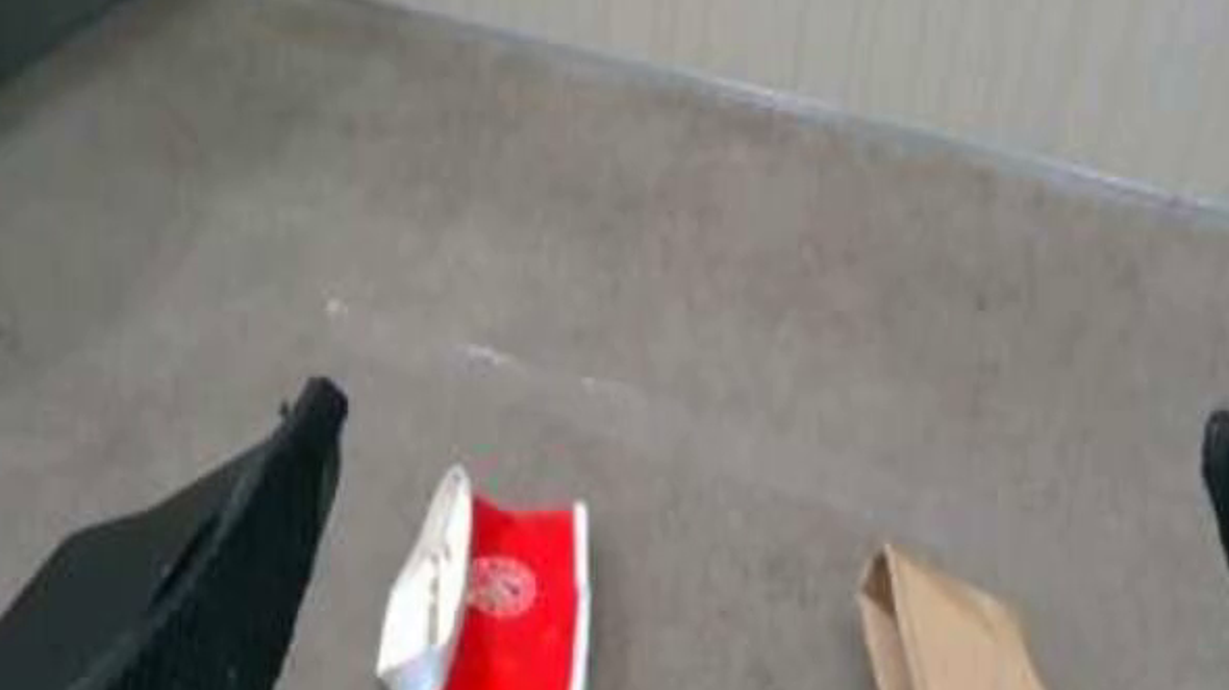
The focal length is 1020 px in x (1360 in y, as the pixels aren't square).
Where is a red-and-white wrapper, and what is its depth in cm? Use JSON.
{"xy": [486, 609], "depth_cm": 52.7}
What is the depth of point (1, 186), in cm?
78.1
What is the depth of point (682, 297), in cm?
78.2
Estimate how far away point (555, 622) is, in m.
0.530
